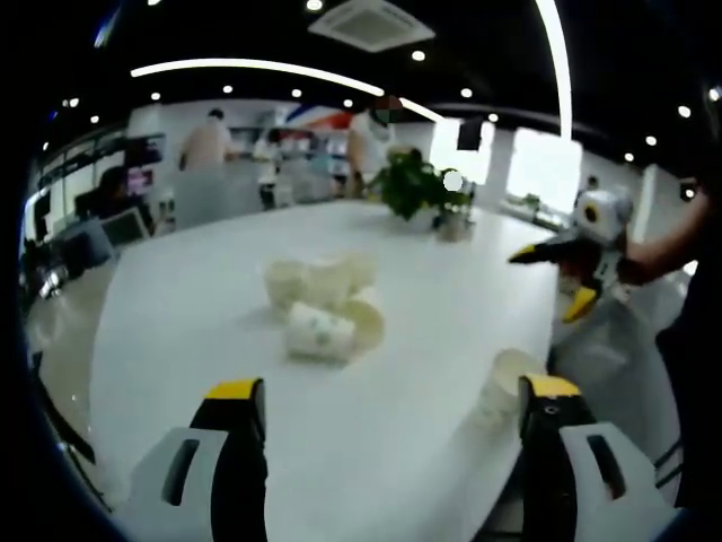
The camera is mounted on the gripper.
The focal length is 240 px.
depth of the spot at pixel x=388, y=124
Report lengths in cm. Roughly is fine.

149 cm

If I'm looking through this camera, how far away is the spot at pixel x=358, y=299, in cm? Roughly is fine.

33 cm

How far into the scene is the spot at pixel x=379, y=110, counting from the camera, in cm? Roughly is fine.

142 cm

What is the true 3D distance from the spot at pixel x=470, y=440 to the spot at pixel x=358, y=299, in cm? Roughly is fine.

23 cm

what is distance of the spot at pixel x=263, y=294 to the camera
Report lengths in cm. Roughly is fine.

43 cm

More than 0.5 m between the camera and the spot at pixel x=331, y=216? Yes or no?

yes

